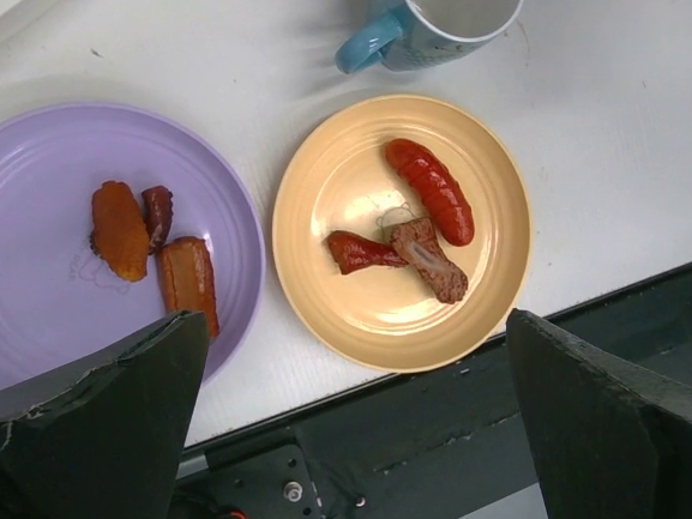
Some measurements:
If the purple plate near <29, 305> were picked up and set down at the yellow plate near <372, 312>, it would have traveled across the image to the right.
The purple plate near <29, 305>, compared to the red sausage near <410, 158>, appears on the left side in the image.
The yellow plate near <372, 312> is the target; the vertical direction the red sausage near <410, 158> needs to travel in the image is down.
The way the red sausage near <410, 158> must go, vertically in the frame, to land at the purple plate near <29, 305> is down.
